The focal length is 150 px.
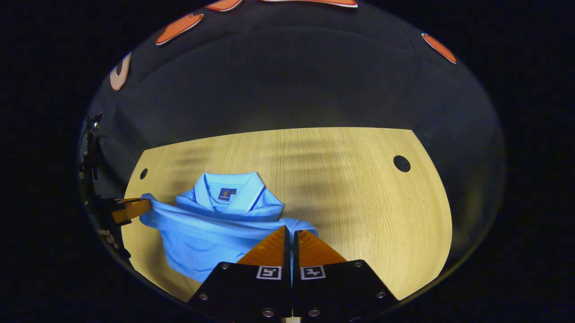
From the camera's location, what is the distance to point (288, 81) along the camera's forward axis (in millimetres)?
248

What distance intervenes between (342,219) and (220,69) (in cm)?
40.5

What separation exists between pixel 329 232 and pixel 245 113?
13.97 inches

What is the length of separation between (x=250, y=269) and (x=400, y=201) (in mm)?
319

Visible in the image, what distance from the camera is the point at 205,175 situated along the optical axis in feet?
1.05

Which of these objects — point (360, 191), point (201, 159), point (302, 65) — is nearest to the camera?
point (302, 65)

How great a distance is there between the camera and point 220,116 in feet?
1.10

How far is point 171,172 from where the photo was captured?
35.0cm

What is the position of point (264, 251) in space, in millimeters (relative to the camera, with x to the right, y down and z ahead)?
(-18, 75, 91)

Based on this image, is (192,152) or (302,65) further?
(192,152)

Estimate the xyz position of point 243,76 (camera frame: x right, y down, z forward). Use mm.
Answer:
(-89, -202, 226)

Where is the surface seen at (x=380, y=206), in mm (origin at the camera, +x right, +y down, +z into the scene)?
(187, 96, 239)

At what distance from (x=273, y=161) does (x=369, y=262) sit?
1.065 feet

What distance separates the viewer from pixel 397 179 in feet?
0.89

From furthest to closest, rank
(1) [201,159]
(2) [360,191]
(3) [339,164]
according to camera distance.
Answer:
(1) [201,159]
(3) [339,164]
(2) [360,191]

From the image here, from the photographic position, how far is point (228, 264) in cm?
6.3

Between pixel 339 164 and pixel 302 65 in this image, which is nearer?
pixel 302 65

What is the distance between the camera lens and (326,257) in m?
0.08

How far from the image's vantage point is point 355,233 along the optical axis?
0.702ft

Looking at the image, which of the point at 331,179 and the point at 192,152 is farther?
the point at 192,152

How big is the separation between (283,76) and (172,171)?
44.3cm

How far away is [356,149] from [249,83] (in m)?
0.31

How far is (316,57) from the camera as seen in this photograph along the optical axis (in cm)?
19.0
